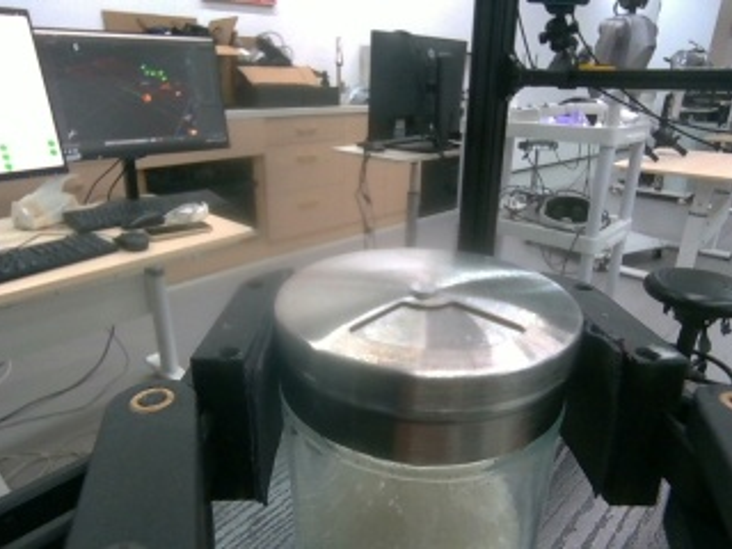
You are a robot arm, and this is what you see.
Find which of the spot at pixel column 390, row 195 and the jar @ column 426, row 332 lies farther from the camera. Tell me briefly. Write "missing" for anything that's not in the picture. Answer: Probably the spot at pixel column 390, row 195.
